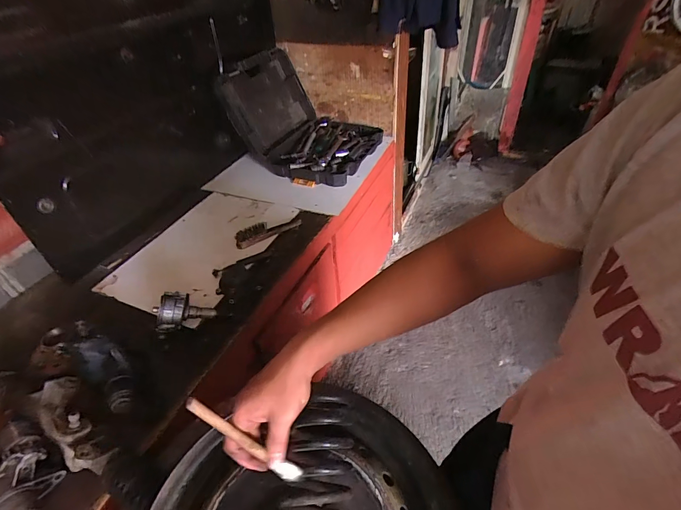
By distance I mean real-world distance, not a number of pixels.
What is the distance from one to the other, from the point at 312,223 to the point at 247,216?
22.4cm

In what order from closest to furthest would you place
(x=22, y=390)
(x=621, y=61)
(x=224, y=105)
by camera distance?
(x=22, y=390) < (x=224, y=105) < (x=621, y=61)

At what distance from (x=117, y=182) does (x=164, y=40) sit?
0.425 metres

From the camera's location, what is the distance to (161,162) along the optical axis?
3.873 ft

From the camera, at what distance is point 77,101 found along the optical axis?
859mm

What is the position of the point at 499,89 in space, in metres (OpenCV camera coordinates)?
(1.055, -1.104, 2.339)

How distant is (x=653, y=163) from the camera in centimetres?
21.6

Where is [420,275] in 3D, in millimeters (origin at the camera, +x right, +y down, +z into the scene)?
(89, 23, 392)

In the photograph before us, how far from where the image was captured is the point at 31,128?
2.560ft

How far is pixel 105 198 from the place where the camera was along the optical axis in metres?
1.032

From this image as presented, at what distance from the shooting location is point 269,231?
42.39 inches

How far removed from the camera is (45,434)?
0.632m

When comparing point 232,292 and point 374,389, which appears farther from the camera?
point 374,389

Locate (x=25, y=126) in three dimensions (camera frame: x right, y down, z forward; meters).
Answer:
(-0.689, -0.281, 0.769)

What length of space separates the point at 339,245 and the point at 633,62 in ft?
6.296

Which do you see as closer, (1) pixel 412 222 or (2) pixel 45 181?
(2) pixel 45 181

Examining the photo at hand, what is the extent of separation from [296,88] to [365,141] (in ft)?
1.346

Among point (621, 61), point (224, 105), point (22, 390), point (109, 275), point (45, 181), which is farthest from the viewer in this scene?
point (621, 61)

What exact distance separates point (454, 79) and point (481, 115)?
0.326m

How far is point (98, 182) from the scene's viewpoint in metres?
0.996

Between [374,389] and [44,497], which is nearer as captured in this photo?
[44,497]

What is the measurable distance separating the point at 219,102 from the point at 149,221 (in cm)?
47.2

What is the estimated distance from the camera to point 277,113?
4.793 feet
